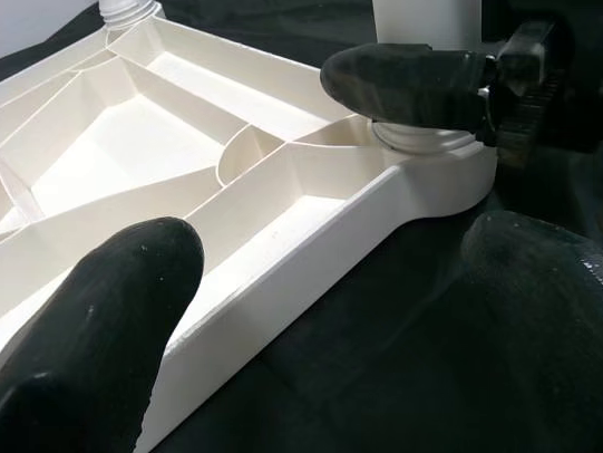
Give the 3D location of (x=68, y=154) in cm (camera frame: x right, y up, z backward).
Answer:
(-15.4, 4.8, -29.5)

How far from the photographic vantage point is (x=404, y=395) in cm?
14.7

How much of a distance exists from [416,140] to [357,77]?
0.112 feet

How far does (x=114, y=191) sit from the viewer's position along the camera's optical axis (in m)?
0.25

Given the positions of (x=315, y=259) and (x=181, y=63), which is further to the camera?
(x=181, y=63)

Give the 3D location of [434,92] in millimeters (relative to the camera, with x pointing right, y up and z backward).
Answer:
(40, 40, -135)

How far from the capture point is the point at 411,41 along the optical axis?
0.495ft

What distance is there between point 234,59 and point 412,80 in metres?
0.18

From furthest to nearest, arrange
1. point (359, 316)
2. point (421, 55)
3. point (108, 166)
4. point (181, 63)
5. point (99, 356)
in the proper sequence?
point (181, 63) → point (108, 166) → point (359, 316) → point (421, 55) → point (99, 356)

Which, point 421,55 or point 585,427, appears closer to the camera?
point 585,427

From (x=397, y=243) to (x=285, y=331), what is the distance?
5.9 cm

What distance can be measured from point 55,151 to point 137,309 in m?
0.27

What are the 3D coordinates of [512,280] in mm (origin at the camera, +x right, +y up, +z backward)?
(37, -10, -81)

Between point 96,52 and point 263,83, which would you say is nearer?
point 263,83

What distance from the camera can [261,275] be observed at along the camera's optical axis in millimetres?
158

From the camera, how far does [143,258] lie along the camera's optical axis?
0.08 metres

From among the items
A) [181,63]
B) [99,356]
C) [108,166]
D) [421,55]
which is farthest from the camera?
[181,63]

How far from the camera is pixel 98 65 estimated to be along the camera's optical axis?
31.6 cm

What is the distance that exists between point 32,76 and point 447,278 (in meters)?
0.34

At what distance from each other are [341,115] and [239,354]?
0.14 m

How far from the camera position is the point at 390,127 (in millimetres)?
172

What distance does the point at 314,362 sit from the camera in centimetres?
16.3

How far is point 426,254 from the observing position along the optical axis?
0.18m
